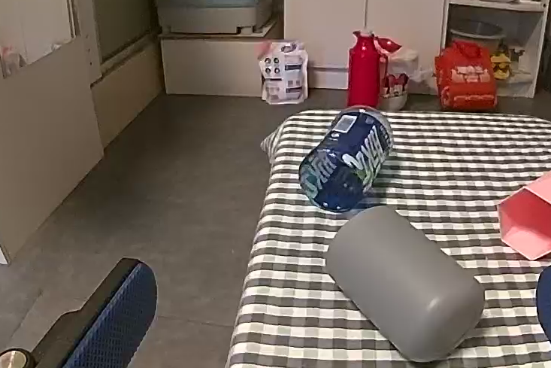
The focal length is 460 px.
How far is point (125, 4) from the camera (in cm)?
168.7
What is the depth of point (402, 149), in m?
0.564
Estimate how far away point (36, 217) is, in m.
1.108
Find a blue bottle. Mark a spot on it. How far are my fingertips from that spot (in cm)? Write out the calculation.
Where the fingertips would meet: pixel (344, 253), depth ≈ 13.1 cm
Blue bottle: pixel (339, 172), depth ≈ 42.3 cm
Ahead = object depth - fingertip depth = 42.3 - 13.1 = 29.2 cm
Right of the fingertips ≈ -0.5 cm
Down from the fingertips ≈ 0.2 cm
Total distance = √(ahead² + right² + down²) = √(29.2² + (-0.5)² + 0.2²) = 29.2 cm
